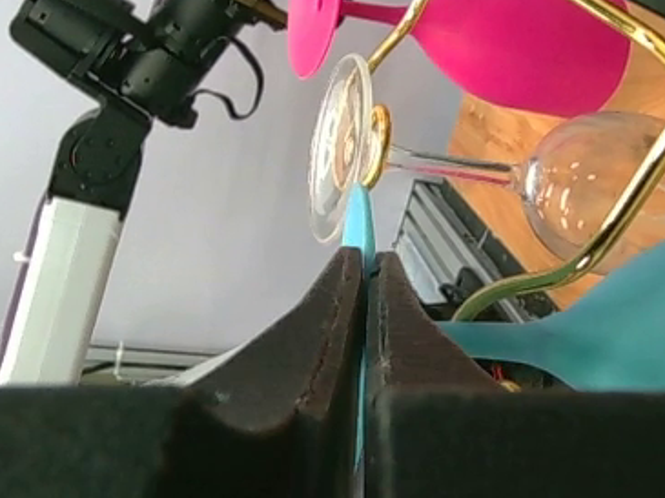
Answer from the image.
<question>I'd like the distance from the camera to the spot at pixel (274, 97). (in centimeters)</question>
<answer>84.4</answer>
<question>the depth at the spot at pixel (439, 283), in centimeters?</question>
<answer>81.8</answer>
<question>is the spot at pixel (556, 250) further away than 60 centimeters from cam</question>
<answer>No.</answer>
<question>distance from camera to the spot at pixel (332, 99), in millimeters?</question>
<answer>267</answer>
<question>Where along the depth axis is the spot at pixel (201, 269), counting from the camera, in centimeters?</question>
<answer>93.3</answer>
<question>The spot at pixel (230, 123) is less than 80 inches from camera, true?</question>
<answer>Yes.</answer>
